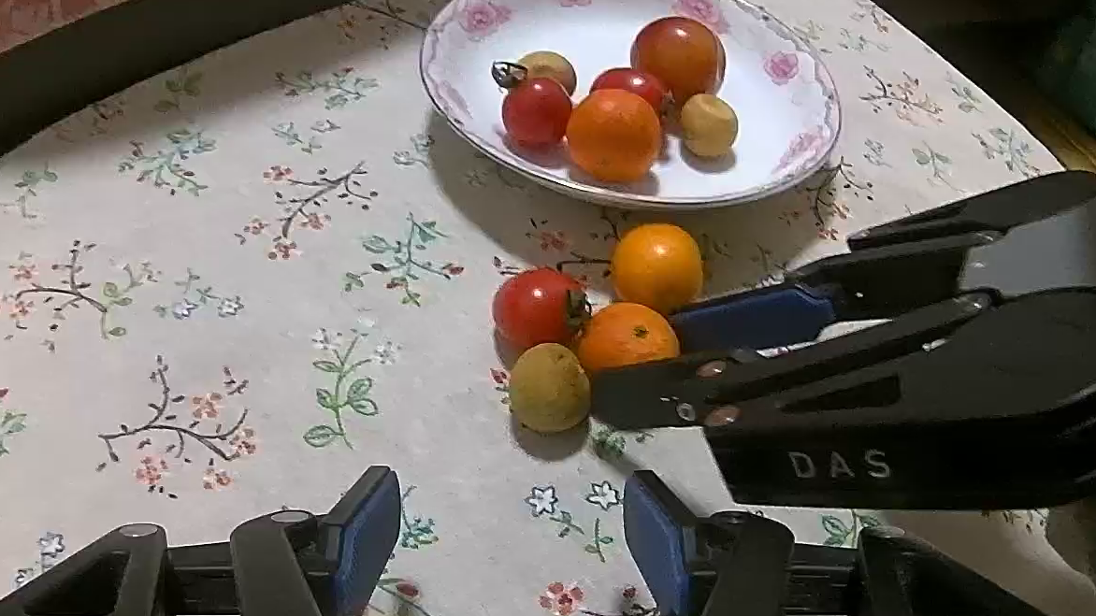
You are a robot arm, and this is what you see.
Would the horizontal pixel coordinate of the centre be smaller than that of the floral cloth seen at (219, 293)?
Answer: No
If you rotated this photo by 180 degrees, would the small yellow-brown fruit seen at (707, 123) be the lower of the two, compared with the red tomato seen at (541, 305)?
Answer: Yes
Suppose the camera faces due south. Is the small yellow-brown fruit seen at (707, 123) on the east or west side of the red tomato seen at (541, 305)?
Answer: West
